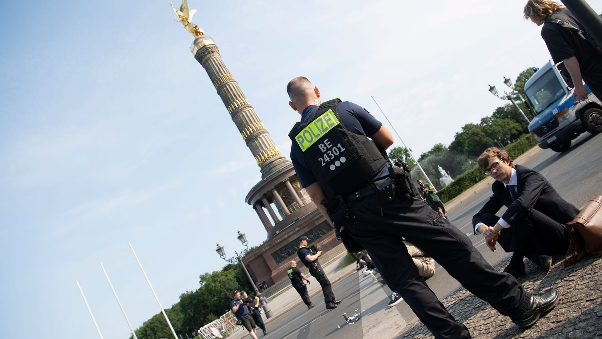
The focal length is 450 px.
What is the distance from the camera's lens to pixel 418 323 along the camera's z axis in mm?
4579

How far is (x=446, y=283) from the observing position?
616 centimetres

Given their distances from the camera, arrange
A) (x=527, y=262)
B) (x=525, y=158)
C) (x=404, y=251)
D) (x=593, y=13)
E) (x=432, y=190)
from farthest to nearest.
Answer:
(x=525, y=158)
(x=432, y=190)
(x=527, y=262)
(x=404, y=251)
(x=593, y=13)

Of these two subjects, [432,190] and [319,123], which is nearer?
[319,123]

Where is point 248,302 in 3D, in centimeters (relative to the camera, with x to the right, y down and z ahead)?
(-154, 388, 1319)

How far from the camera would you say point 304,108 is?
3740 millimetres

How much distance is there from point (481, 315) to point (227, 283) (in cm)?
4832

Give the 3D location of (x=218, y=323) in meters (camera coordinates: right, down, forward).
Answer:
(-4.94, 9.18, 26.95)

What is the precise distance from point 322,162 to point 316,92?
75cm

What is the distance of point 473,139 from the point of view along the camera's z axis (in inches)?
3130

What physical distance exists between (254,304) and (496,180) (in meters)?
10.8

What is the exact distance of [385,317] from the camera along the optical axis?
5.70 meters

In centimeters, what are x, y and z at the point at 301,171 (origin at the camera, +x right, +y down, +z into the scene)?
(0, 1, 367)

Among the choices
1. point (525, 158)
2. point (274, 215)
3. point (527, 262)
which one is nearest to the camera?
point (527, 262)

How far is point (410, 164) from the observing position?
2828 inches

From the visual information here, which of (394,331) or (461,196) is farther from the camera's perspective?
(461,196)

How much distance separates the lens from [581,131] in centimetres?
1378

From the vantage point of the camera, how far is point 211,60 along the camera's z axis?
43871mm

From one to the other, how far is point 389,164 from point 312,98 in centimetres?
89

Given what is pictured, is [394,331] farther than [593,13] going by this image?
Yes

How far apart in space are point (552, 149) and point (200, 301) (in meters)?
60.2

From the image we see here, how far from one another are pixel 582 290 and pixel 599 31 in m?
1.64

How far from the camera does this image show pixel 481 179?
90.1 feet
